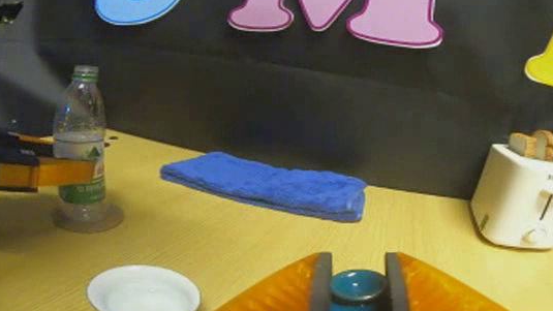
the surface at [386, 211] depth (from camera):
53.5 centimeters
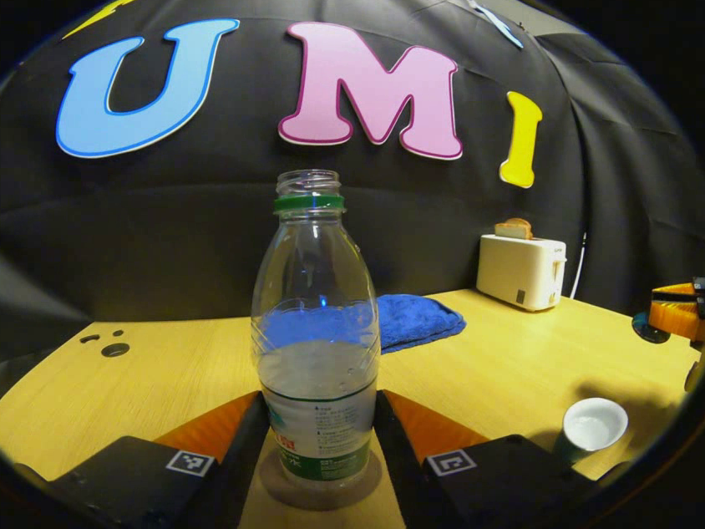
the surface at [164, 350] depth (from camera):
30.2 centimeters
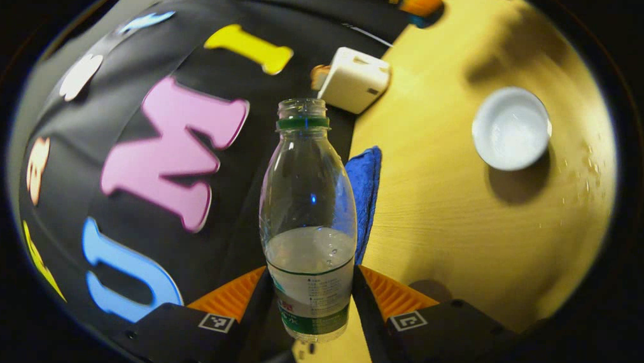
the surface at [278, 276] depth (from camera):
10.3 centimeters
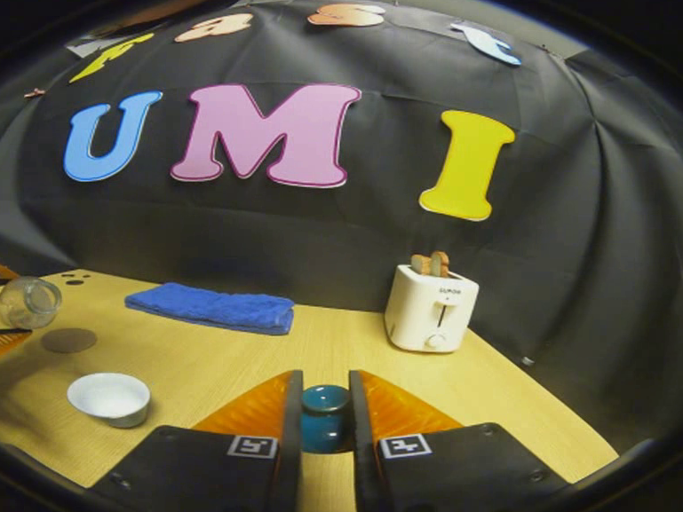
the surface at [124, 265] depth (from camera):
62.9 centimeters
